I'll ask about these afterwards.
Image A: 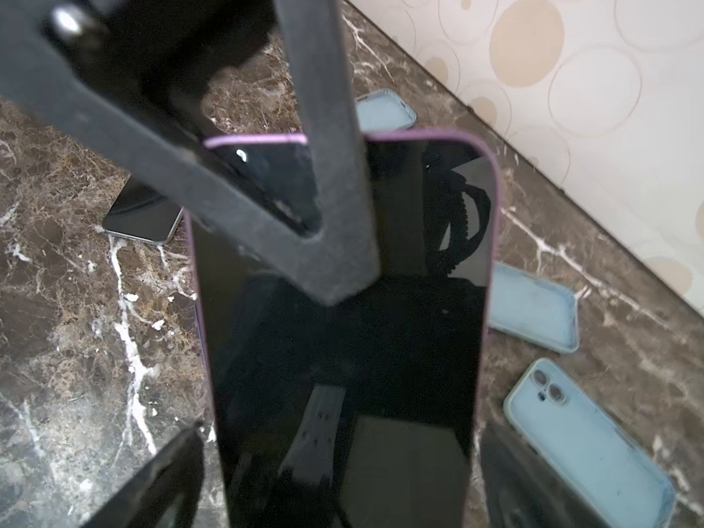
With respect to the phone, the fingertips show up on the right side of the frame.
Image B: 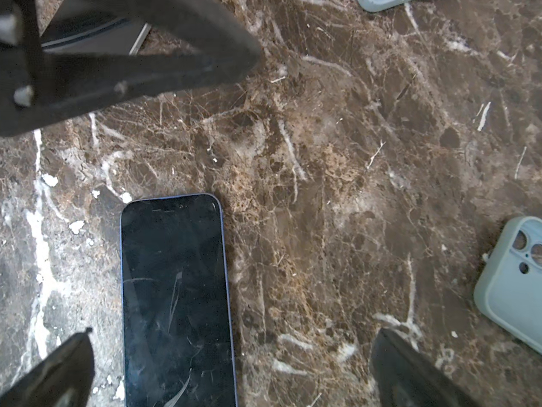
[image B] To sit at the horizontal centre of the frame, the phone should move right.
